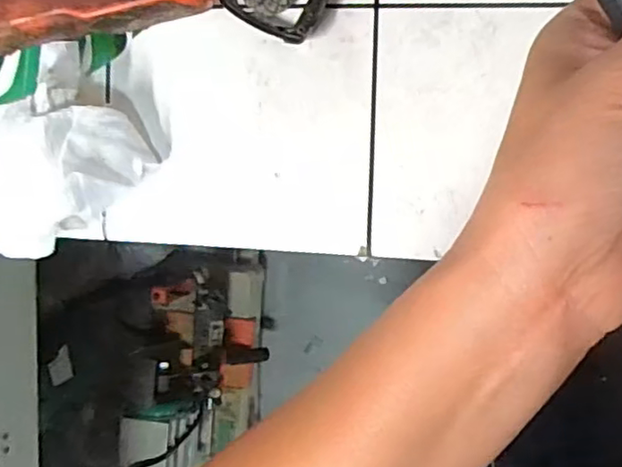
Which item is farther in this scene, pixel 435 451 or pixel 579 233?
pixel 435 451

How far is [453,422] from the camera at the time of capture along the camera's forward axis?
176mm

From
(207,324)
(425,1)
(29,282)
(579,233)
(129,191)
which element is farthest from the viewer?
(207,324)

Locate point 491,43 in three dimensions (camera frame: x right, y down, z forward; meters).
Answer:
(0.072, -0.076, 0.232)

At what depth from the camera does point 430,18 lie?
239 millimetres

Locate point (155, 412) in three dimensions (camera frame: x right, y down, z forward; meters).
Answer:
(-0.205, 0.245, 0.932)

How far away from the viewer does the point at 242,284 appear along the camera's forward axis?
3.353 ft

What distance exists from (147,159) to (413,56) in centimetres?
12.2

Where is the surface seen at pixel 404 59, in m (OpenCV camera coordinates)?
(0.039, -0.071, 0.245)

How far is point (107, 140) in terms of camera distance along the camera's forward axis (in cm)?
27.2

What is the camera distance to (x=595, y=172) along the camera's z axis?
14.0 centimetres

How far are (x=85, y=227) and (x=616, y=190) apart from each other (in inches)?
9.08

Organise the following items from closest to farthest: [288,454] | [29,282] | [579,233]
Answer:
[579,233] → [288,454] → [29,282]

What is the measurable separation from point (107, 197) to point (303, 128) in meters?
0.09

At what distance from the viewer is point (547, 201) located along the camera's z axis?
5.67 inches

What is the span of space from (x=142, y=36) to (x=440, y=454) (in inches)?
8.35

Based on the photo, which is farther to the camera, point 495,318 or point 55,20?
point 55,20

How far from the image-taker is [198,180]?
27.9 centimetres

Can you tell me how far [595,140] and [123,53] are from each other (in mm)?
218

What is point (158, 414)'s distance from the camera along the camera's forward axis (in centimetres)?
93.6

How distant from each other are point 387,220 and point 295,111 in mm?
61

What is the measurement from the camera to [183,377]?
97.2 centimetres

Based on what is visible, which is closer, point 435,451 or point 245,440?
point 435,451
